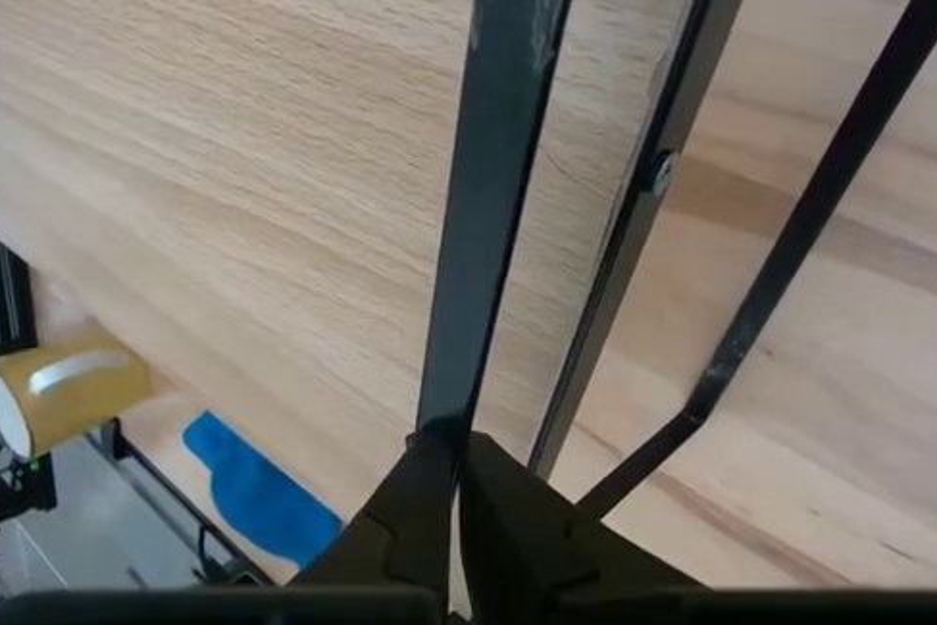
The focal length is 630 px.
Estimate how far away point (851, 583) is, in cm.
26.5
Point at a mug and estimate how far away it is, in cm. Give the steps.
Location: (56, 387)
Opposite edges: (46, 347), (87, 429)
Apparent size = √((87 − 46)² + (429 − 347)²) = 92 px
True size ≈ 8.0 cm
Depth = focal length × true size / apparent size = 630 × 8.0 / 92 = 54.8 cm
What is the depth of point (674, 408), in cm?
29.1
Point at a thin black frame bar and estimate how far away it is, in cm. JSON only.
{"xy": [912, 41], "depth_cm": 20.4}
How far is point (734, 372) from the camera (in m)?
0.27
